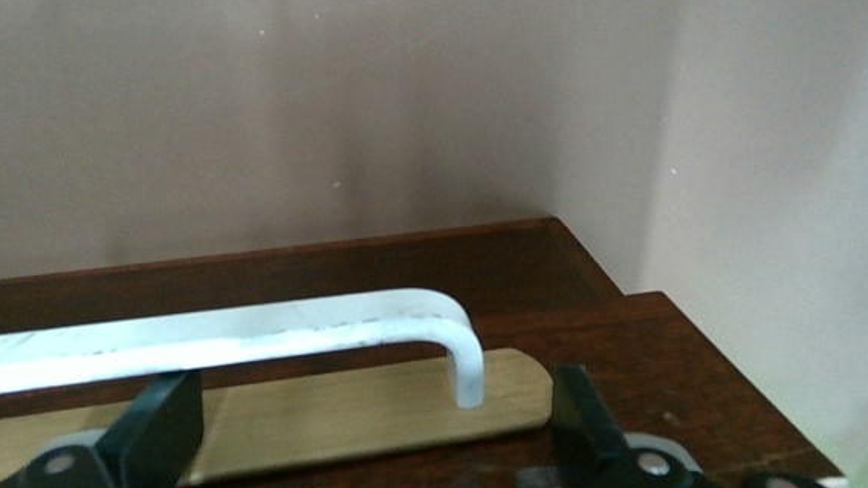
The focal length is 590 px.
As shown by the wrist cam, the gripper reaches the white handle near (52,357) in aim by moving up.
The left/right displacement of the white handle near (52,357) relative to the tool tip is 66 millimetres to the left.
